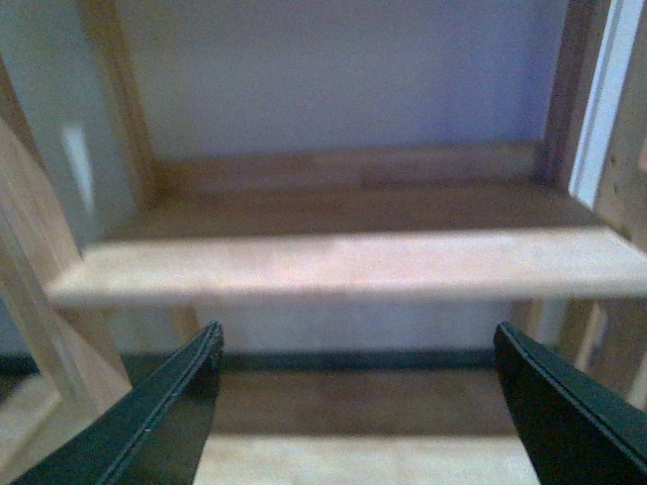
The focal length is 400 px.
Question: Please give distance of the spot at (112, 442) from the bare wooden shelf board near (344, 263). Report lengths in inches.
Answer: 13.3

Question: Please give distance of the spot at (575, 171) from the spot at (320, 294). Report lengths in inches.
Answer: 15.2

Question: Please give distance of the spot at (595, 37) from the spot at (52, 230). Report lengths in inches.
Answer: 24.2

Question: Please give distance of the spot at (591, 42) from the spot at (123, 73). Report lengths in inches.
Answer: 23.1

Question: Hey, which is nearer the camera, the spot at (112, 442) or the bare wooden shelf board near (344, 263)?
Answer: spot at (112, 442)

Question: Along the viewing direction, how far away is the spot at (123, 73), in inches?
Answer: 21.3

